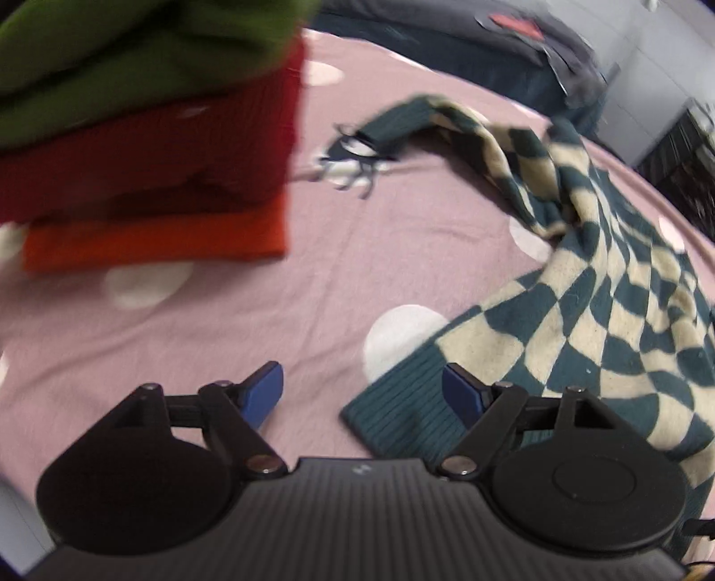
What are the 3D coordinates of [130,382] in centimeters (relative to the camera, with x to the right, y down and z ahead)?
(-13.6, 5.6, 15.6)

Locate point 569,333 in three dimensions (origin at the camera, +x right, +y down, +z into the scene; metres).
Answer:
(0.158, 0.035, 0.216)

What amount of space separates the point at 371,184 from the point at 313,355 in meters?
0.146

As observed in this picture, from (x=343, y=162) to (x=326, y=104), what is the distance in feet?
0.296

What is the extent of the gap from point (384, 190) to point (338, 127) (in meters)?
0.085

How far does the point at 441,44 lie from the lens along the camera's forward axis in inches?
27.47

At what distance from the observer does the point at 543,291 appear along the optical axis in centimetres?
22.1

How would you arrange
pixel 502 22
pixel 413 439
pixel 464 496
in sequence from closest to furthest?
pixel 464 496 < pixel 413 439 < pixel 502 22

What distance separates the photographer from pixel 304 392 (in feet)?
0.578

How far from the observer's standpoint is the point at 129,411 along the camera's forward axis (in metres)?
0.074

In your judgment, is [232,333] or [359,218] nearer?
[232,333]

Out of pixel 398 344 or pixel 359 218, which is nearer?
pixel 398 344

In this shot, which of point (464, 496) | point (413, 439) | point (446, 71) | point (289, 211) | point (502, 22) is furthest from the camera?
point (446, 71)

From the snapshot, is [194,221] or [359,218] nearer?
[194,221]

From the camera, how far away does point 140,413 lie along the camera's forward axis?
77mm

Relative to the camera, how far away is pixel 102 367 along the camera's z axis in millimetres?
155

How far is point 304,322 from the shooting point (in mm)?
196

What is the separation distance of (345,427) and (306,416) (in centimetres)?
2.2

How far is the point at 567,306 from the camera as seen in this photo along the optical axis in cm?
21.7

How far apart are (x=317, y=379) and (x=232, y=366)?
4.9 centimetres

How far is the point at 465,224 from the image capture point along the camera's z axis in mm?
263

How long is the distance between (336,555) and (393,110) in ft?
1.012

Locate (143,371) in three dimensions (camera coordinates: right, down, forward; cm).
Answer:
(-12.8, 4.9, 16.1)
